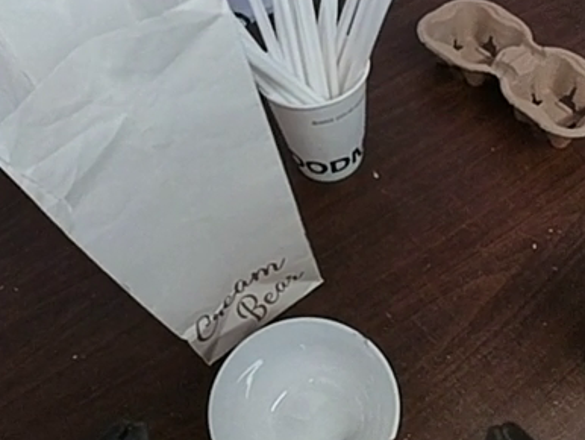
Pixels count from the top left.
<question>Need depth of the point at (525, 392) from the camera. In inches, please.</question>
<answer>~12.8in.</answer>
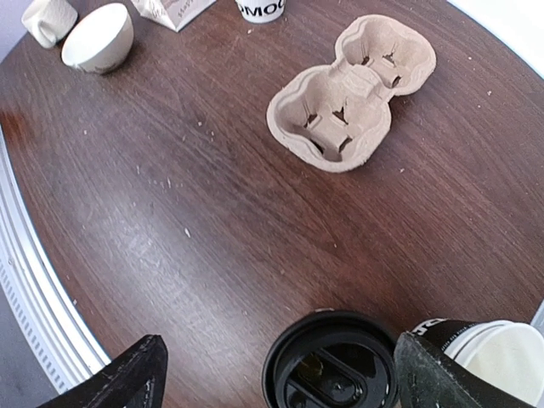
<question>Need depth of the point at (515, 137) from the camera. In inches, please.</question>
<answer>~10.9in.</answer>
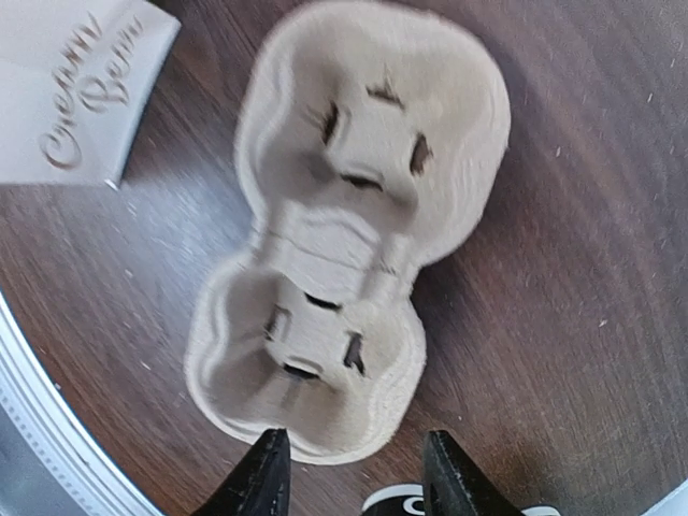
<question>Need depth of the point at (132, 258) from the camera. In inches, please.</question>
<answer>~7.9in.</answer>
